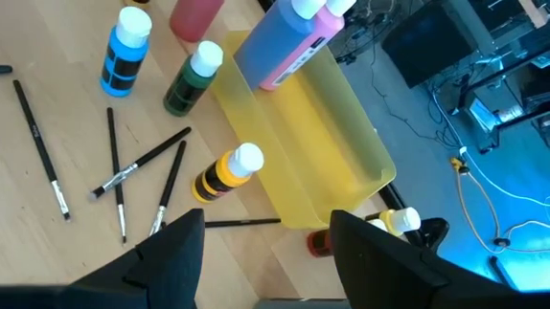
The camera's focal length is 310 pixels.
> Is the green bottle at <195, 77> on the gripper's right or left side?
Left.
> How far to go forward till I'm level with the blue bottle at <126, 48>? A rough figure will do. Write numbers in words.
Eight inches.
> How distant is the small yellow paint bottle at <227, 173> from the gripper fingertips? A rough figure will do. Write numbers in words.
Seven inches.
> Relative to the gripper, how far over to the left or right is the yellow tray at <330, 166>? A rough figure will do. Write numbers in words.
Right five inches.
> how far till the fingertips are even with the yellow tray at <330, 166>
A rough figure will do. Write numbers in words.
Fourteen inches.
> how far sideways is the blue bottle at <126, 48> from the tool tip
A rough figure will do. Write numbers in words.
Left four inches.
